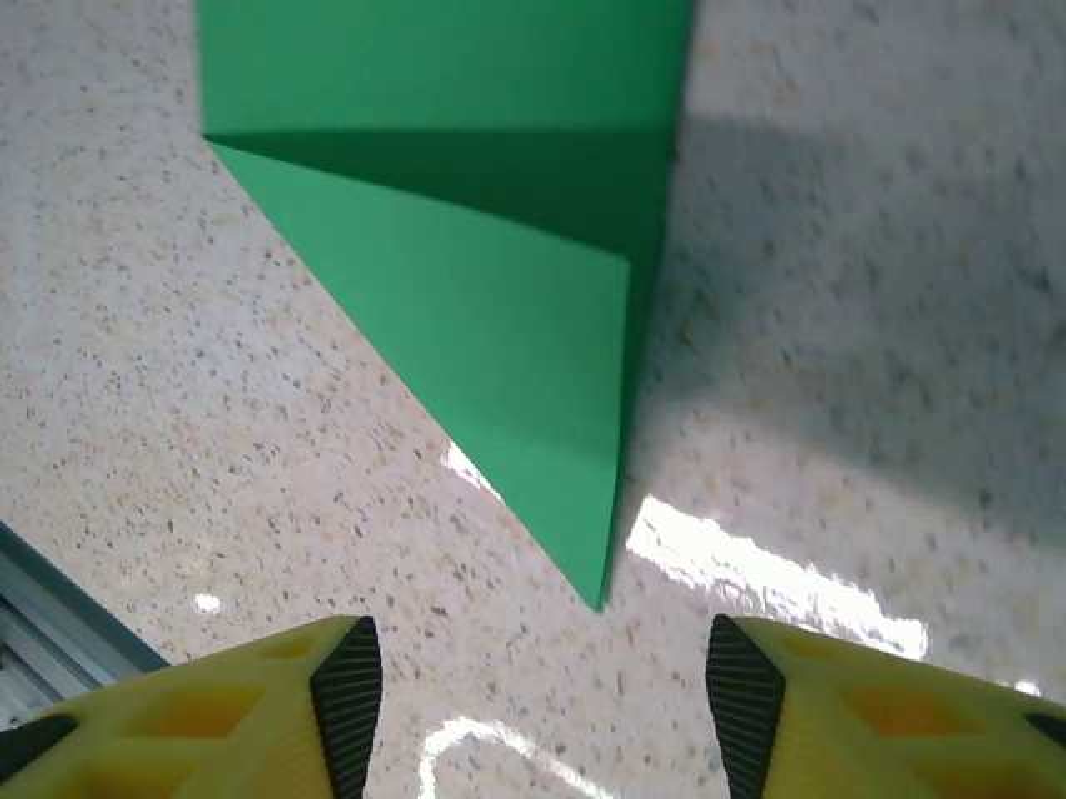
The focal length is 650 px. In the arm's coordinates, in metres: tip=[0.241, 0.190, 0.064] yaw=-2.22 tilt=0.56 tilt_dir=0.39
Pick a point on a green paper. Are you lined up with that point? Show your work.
Green paper: at (460, 158)
Spot straight below the gripper: (669, 519)
Error right in the picture ≈ -0.037 m
Error up in the picture ≈ 0.076 m
Picture right, in the arm's axes = (cos(yaw), sin(yaw)) = (cos(-2.22), sin(-2.22)) = (-0.605, -0.797)
Picture up, in the arm's axes = (-sin(yaw), cos(yaw)) = (0.797, -0.605)
Move = error right × picture right + error up × picture up = -0.037 × (-0.605, -0.797) + 0.076 × (0.797, -0.605) = (0.083, -0.016) m
Target = tip + move = (0.241, 0.190) + (0.083, -0.016) = (0.324, 0.174) m
Distance to move = √(0.083² + (-0.016)²) = 0.085 m
Lined up (within 0.02 m)? 0.085 ≥ 0.02, so no
